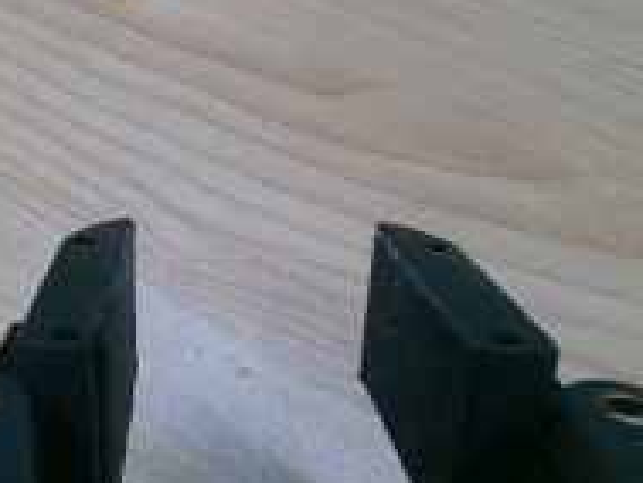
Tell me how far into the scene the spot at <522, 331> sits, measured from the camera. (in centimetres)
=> 7.9cm.
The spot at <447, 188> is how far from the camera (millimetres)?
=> 172mm.
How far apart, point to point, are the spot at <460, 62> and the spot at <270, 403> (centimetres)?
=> 11.3cm.
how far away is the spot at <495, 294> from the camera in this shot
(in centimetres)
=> 8.7cm.
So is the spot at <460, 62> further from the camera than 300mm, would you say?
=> No.
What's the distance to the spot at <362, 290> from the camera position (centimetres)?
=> 15.0cm.
